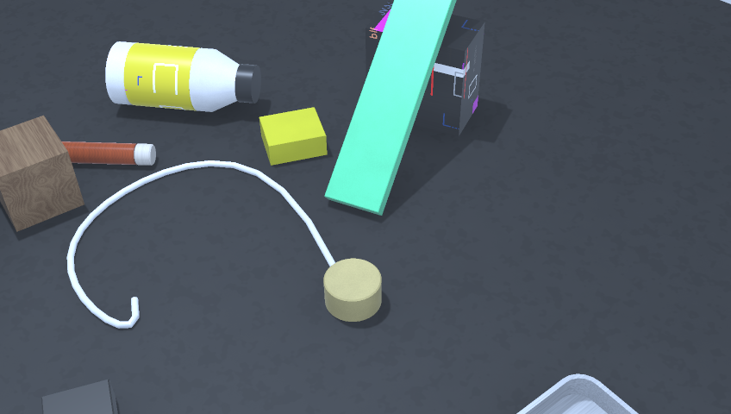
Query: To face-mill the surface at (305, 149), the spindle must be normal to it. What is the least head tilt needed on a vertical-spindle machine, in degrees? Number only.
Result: 90
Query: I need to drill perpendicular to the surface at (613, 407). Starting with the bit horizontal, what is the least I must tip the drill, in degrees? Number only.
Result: 0
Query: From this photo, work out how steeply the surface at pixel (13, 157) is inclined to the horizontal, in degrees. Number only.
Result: 0
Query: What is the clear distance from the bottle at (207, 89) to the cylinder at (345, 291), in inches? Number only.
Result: 7.4
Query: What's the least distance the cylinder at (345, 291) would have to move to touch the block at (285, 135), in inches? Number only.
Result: 5.0
